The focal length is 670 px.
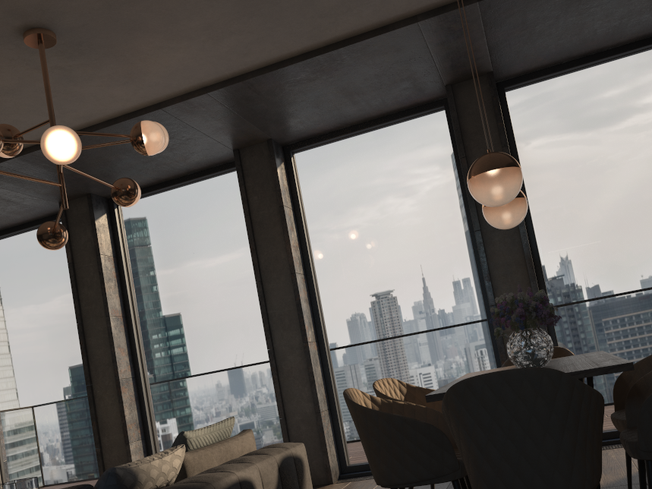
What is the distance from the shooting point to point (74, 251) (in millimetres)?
6529

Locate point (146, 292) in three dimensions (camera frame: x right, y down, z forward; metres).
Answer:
(-1.76, 0.47, 6.54)

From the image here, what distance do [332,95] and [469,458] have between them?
3643mm

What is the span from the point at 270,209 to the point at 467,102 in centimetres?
186

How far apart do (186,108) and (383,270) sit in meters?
2.09

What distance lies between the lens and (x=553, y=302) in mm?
5335

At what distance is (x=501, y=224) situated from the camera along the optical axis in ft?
11.8

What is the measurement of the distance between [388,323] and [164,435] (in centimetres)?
245

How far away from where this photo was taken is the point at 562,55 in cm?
537

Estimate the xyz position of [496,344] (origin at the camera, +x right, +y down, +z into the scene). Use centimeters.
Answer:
(138, 81, 539)

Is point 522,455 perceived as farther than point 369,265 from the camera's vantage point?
No

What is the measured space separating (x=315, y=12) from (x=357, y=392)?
234 centimetres

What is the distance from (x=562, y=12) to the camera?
4679mm

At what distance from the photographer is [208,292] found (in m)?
6.32

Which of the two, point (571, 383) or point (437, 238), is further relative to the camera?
point (437, 238)

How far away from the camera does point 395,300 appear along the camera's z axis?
18.8 feet

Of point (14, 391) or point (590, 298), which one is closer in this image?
point (590, 298)

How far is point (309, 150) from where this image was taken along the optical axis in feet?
20.2

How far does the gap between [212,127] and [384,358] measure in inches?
93.6

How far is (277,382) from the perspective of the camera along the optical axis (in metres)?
5.68

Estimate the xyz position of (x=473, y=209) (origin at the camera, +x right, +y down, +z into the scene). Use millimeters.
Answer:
(1159, -267, 5334)

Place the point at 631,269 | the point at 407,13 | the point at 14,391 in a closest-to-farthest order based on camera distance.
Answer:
the point at 407,13 < the point at 631,269 < the point at 14,391

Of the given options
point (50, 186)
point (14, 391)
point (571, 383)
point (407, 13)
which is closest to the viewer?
point (571, 383)
